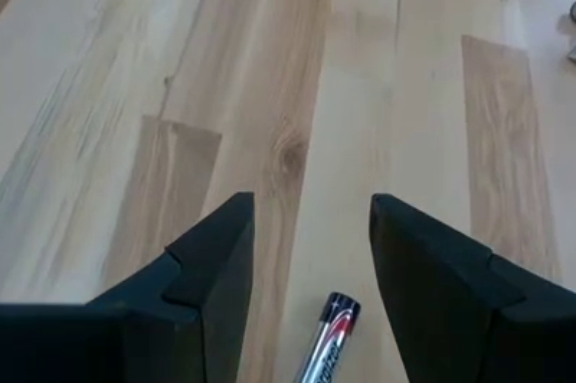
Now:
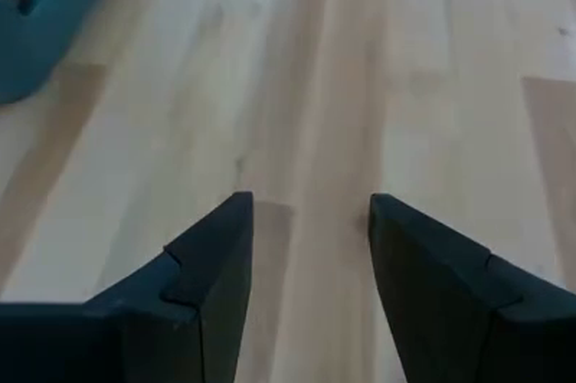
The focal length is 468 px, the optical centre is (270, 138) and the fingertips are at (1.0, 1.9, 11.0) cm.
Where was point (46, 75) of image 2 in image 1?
out of view
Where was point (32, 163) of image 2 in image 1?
out of view
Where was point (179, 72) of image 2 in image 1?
out of view
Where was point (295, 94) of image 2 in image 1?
[235, 18]
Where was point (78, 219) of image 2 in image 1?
out of view
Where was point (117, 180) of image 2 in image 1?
[26, 85]
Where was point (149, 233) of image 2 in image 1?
[56, 148]
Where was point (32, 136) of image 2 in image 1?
out of view
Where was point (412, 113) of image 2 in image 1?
[352, 54]
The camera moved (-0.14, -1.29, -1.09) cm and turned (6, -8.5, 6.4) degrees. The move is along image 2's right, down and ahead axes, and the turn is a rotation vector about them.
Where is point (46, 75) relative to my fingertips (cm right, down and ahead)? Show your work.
In image 1: out of view, so can't triangulate
Estimated depth ≈ 29.6 cm
Right of the camera = (x - centre x) × depth / focal length = (46 - 270) × 29.6 / 468 = -14.2 cm
Down from the camera = (y - centre y) × depth / focal length = (75 - 138) × 29.6 / 468 = -4.0 cm
Offset = (right, down, depth) - fingertips = (-14.2, -4.0, 29.6) - (1.0, 1.9, 11.0) = (-15.2, -5.9, 18.6) cm
Is that point where the fingertips would close? no
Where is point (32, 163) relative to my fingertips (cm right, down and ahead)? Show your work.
In image 1: out of view, so can't triangulate
Estimated depth ≈ 26.4 cm
Right of the camera = (x - centre x) × depth / focal length = (32 - 270) × 26.4 / 468 = -13.4 cm
Down from the camera = (y - centre y) × depth / focal length = (163 - 138) × 26.4 / 468 = 1.4 cm
Offset = (right, down, depth) - fingertips = (-13.4, 1.4, 26.4) - (1.0, 1.9, 11.0) = (-14.4, -0.5, 15.4) cm
Is that point where the fingertips would close? no
